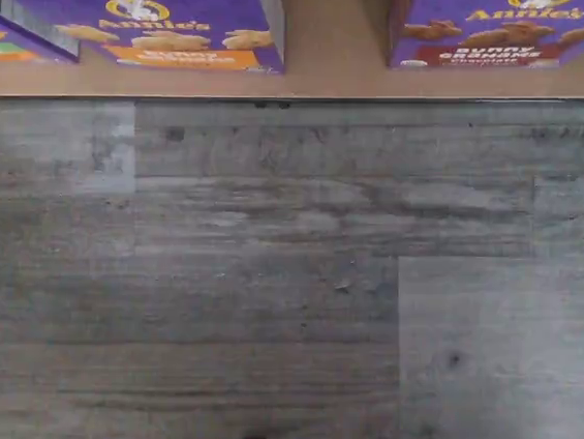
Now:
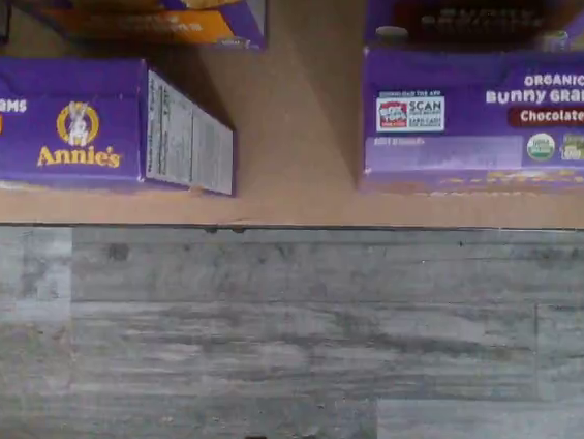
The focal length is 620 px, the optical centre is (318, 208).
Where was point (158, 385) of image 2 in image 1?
[211, 247]
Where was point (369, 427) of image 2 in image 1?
[392, 279]
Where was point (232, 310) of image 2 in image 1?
[274, 183]
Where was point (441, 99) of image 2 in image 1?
out of view
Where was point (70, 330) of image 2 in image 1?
[134, 201]
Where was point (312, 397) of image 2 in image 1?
[343, 255]
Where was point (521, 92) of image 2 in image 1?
out of view
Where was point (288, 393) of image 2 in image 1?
[323, 253]
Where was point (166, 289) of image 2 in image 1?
[217, 165]
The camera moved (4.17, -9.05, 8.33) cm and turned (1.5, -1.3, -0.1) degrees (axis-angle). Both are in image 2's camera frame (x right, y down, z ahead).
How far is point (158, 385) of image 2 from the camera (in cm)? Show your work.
In image 1: (211, 247)
Lens distortion: small
With the camera's turn undone = (211, 247) rotated by (-1.5, 1.3, 0.1) degrees = (225, 263)
Parallax in y = 263 − 385 = -122 px
Pixels from centre = 263 − 208 = 55 px
Depth = (focal length × move down − pixels from centre × move ahead) / parallax = (620 × (-9.05) − 55 × 8.33) / (-122) = (-5611 − 458.15) / (-122) = -6069.15 / (-122) = 49.7 cm
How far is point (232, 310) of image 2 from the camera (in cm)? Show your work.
In image 1: (274, 183)
Lens distortion: small
With the camera's turn undone = (274, 183) rotated by (-1.5, 1.3, 0.1) degrees = (288, 199)
Parallax in y = 199 − 310 = -111 px
Pixels from centre = 199 − 208 = -9 px
Depth = (focal length × move down − pixels from centre × move ahead) / parallax = (620 × (-9.05) − (-9) × 8.33) / (-111) = (-5611 − (-74.97)) / (-111) = -5536.03 / (-111) = 49.9 cm
